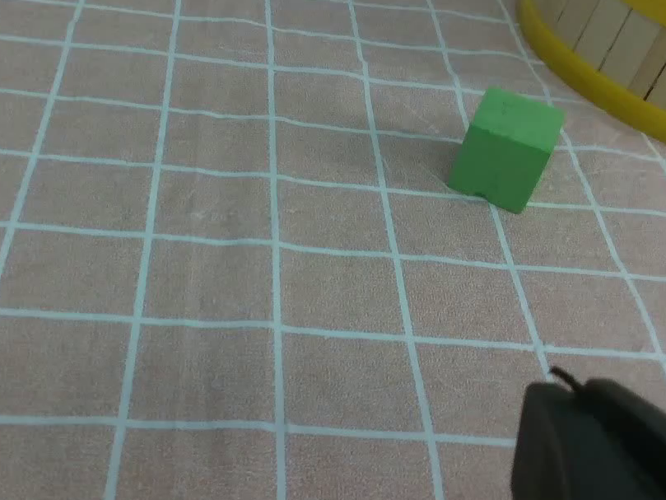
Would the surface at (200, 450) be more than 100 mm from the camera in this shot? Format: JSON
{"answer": true}
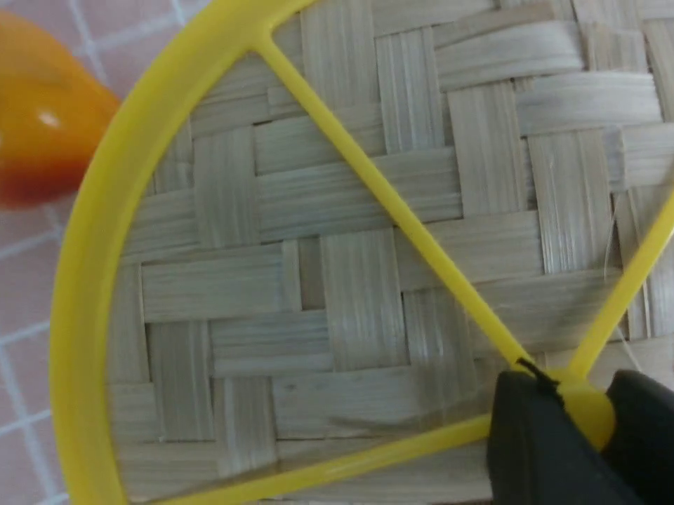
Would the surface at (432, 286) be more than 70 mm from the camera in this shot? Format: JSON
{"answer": true}
